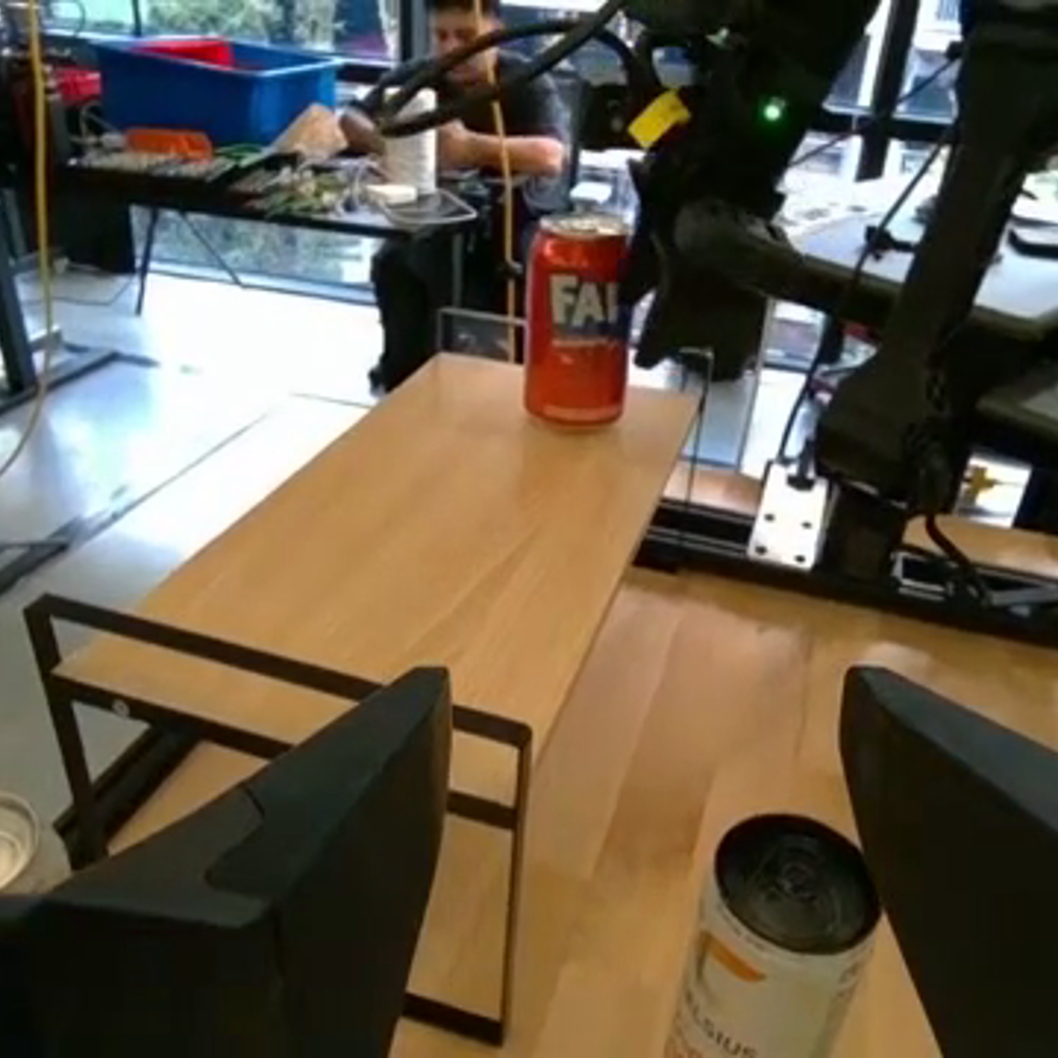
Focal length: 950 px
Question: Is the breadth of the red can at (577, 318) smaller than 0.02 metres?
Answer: no

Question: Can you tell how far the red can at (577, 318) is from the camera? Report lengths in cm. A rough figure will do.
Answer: I'd say 57 centimetres.

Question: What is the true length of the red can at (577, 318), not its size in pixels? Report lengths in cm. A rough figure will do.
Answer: close to 13 centimetres

